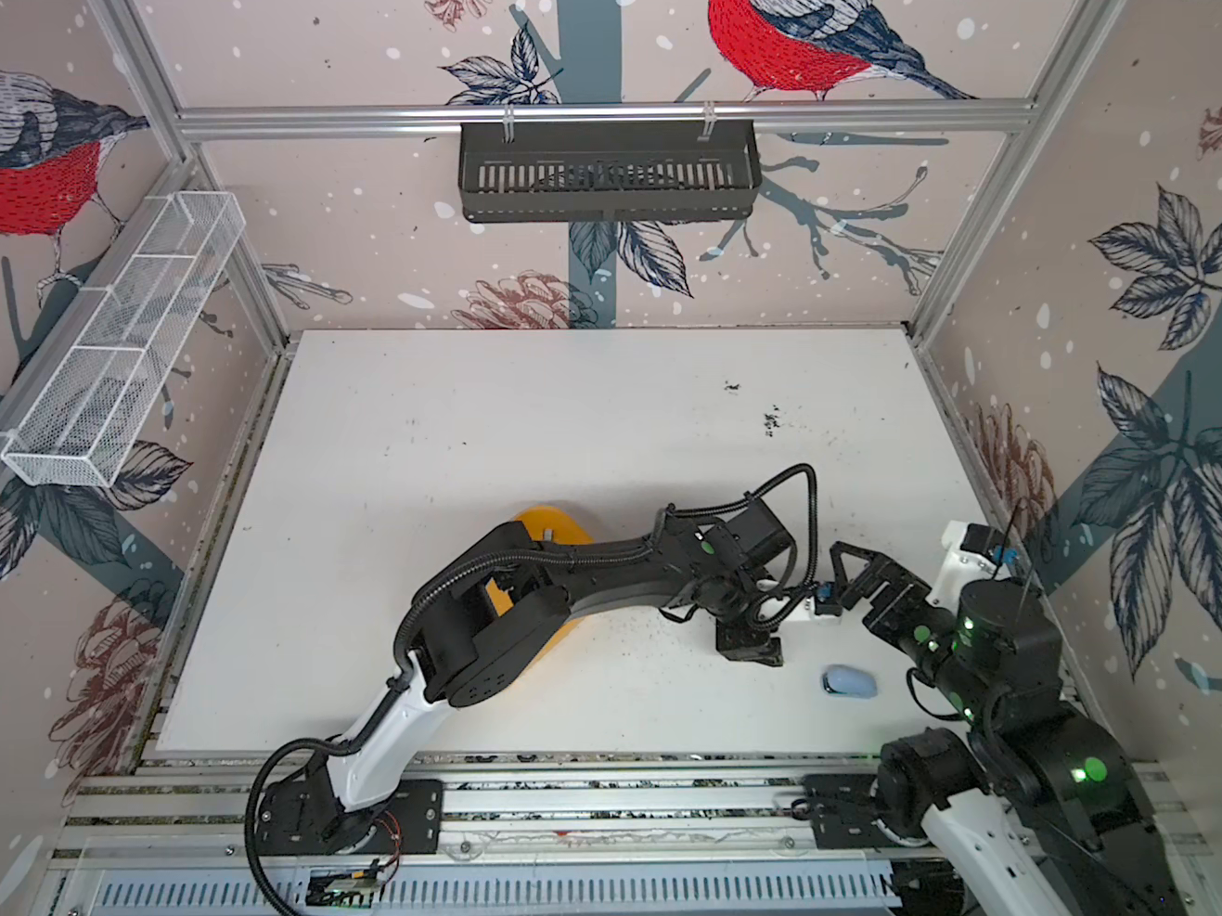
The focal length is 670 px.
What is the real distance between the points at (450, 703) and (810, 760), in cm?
51.9
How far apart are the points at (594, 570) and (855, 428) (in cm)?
70.3
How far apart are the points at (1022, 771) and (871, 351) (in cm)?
82.1
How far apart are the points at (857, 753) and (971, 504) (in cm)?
42.5
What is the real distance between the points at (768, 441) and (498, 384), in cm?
45.7
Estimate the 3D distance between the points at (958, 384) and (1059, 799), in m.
0.818
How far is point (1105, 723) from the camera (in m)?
0.855
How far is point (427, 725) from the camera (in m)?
0.582
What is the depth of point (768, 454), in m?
1.088
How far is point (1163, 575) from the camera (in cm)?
75.0
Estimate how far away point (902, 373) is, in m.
1.178
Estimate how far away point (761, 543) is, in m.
0.711
